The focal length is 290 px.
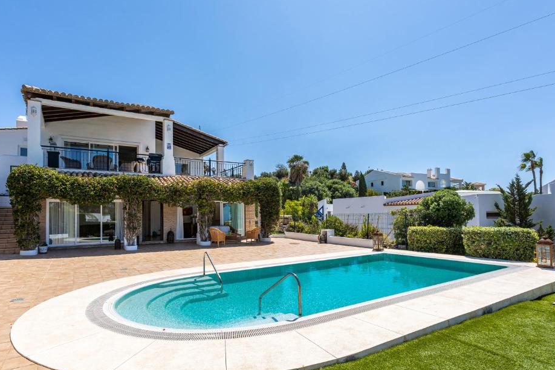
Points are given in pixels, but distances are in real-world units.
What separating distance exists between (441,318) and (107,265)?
10.3 meters

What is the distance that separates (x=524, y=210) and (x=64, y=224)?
70.8 feet

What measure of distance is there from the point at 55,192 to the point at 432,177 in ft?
206

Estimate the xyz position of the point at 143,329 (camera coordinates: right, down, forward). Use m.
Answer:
(-2.18, 2.37, 4.58)

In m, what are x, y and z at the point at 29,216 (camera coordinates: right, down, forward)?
(-10.85, 1.41, 12.32)

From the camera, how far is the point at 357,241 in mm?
16046

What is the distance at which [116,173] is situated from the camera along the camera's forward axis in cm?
1530

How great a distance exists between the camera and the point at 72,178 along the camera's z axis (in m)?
13.1

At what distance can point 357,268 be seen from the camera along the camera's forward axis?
11.2 metres

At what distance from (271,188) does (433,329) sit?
1388 centimetres

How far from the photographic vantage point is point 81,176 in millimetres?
13839

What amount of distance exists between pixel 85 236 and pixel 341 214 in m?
17.7

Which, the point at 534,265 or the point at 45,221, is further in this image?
the point at 45,221

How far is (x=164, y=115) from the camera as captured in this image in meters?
17.7

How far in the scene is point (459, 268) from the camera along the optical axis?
1066cm

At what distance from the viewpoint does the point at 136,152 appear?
18858mm

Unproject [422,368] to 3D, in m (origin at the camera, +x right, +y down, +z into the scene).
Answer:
(1.74, 2.20, 3.42)

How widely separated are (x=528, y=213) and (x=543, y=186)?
5713 mm

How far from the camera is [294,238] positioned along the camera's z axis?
20398mm

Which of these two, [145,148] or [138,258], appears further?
[145,148]

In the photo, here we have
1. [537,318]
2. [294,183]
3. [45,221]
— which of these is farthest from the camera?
[294,183]

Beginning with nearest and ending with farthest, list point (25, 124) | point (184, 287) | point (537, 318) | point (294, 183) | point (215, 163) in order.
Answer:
point (537, 318), point (184, 287), point (215, 163), point (25, 124), point (294, 183)
